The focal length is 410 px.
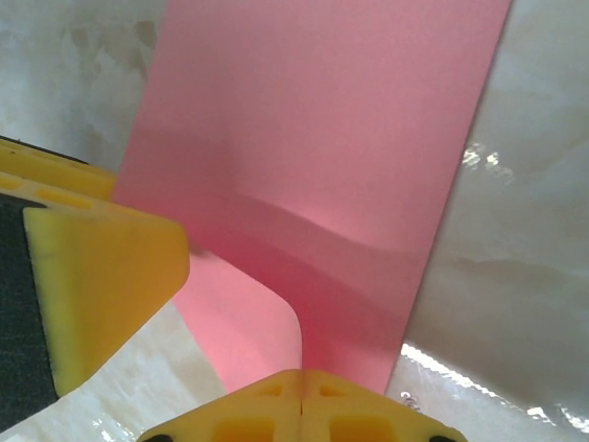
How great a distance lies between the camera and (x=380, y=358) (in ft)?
0.35

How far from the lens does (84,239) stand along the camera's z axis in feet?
0.25

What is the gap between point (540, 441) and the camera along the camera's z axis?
0.09 metres

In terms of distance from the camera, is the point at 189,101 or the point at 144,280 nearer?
the point at 144,280

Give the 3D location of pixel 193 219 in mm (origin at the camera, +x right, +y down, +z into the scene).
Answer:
(-32, 0, 133)

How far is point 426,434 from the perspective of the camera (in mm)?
61

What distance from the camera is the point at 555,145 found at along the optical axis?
0.08 m

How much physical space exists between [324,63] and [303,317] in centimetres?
6.9

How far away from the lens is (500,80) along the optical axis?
0.09 meters

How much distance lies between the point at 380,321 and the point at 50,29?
163mm

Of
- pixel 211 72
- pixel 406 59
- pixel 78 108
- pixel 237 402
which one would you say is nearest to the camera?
pixel 237 402

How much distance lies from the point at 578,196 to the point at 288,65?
7.4cm

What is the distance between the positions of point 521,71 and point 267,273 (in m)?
0.08

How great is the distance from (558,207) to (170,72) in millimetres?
113

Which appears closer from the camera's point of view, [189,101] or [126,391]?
[189,101]

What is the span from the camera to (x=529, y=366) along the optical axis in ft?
0.29

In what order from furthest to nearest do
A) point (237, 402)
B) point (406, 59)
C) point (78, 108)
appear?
1. point (78, 108)
2. point (406, 59)
3. point (237, 402)

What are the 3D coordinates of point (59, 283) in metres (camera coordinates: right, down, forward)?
(-0.042, 0.011, 0.073)

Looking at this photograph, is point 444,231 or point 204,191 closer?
point 444,231

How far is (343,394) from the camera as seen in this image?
3.01 inches

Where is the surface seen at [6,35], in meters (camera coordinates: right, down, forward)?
(-0.122, -0.079, 0.177)

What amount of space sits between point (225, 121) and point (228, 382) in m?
0.08

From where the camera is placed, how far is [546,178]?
83 mm
